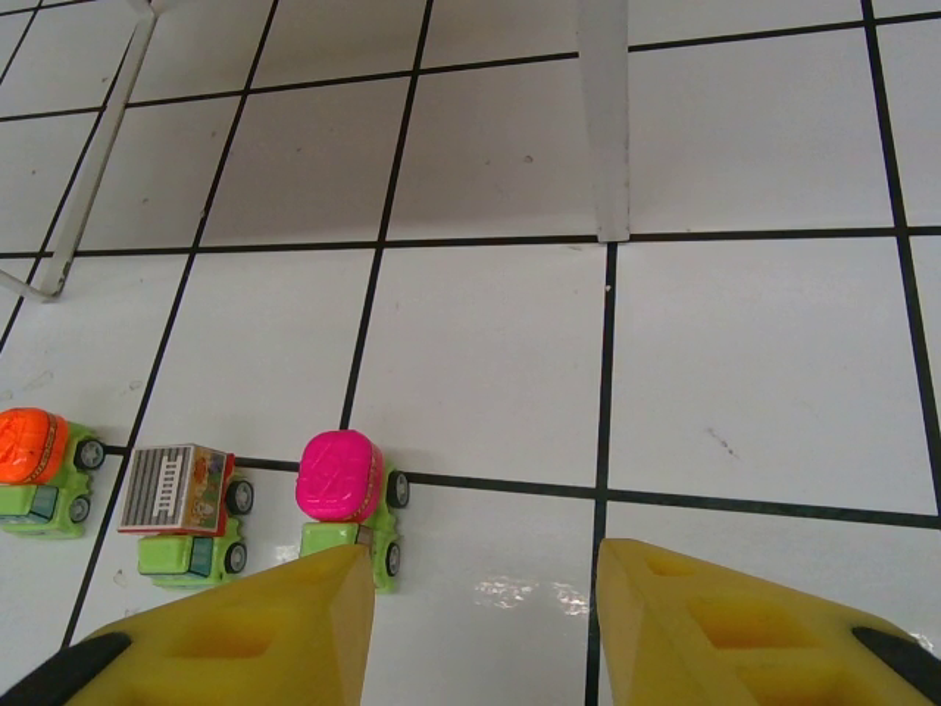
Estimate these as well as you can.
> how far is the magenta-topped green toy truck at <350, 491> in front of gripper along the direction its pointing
Around 7.7 cm forward.
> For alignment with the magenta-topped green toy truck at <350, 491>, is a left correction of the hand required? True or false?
True.
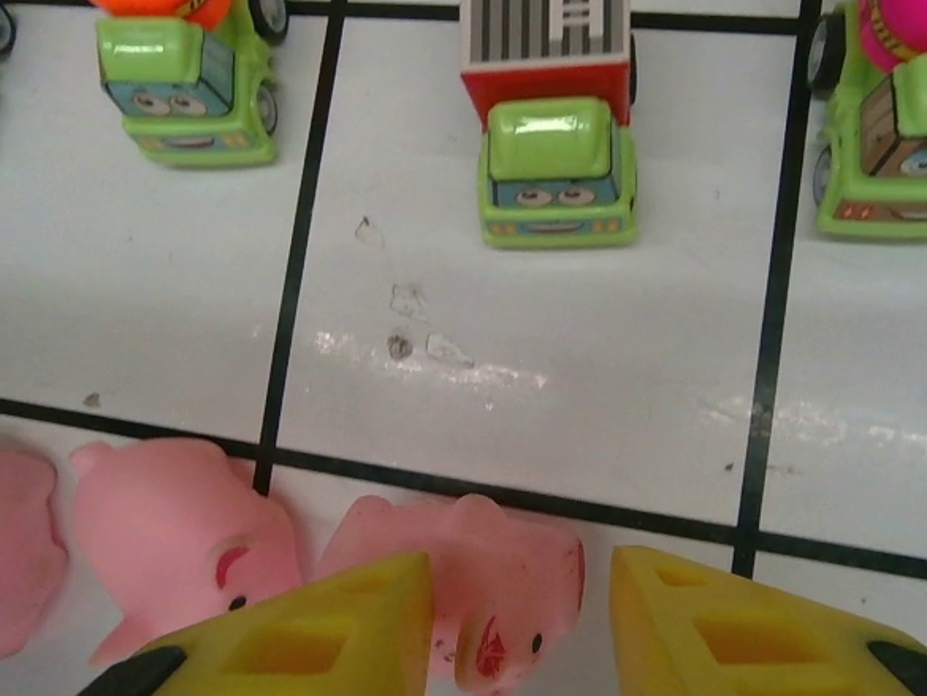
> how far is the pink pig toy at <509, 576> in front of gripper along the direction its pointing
Around 1.1 cm forward.
